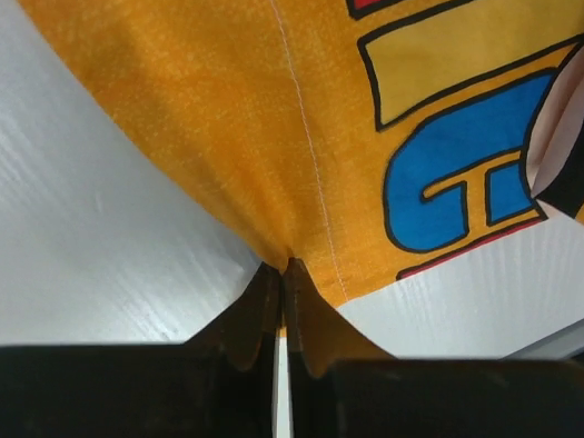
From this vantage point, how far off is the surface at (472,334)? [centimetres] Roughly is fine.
22 cm
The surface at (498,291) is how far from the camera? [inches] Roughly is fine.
8 in
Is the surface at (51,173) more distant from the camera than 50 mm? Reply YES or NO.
YES
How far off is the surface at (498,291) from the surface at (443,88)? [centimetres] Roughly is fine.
12 cm
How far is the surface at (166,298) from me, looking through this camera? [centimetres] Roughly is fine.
13 cm
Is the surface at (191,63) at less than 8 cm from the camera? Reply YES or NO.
NO
